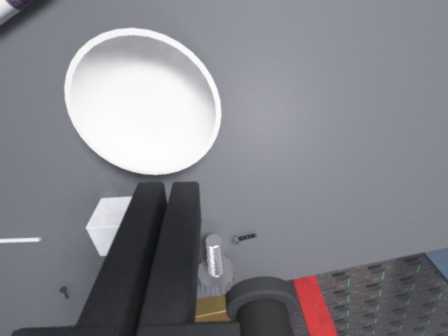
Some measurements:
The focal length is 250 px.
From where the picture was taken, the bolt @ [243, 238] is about 251 mm away.
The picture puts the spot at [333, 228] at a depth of 258 mm.
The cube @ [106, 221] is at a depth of 193 mm.
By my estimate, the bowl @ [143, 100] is 167 mm from the camera.
